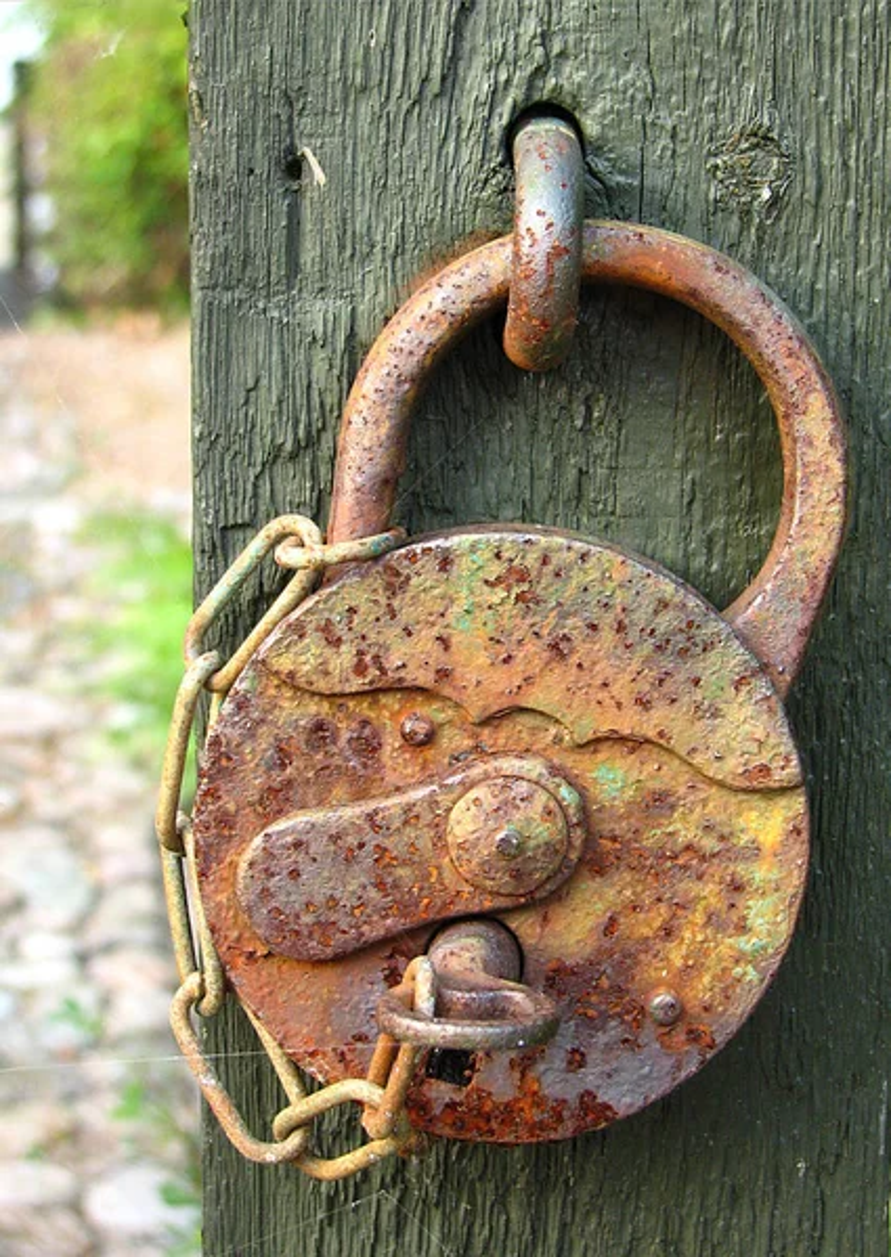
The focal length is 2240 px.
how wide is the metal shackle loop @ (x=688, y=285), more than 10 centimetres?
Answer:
no
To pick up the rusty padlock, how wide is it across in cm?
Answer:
I'd estimate 6.3 centimetres.
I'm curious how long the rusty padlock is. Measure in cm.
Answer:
I'd put the rusty padlock at 10.0 centimetres.
